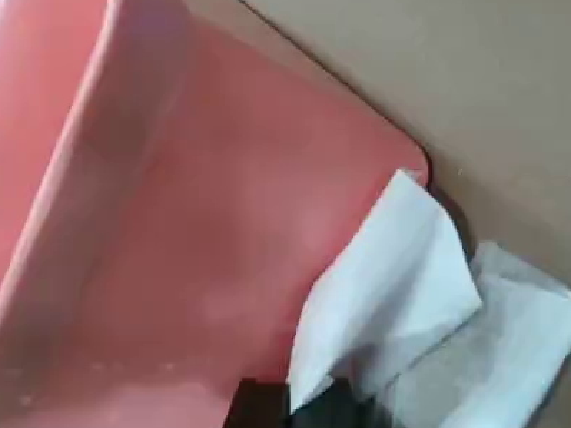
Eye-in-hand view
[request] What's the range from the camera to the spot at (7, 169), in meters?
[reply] approximately 0.339 m
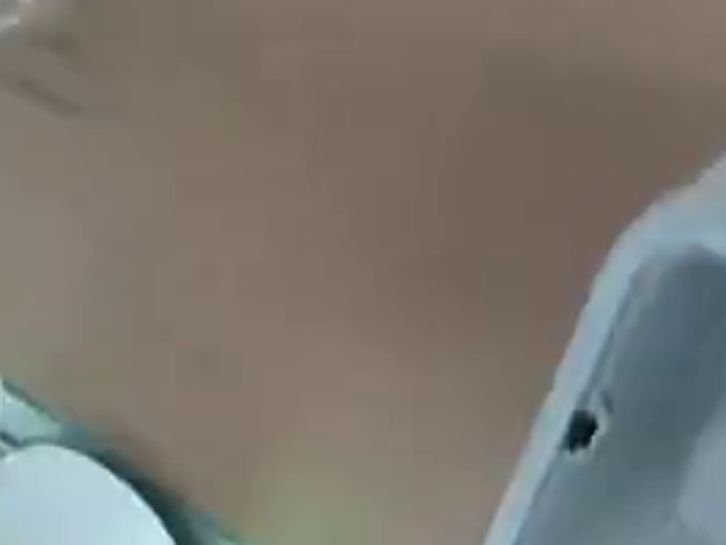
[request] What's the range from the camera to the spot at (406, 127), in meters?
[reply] approximately 0.413 m
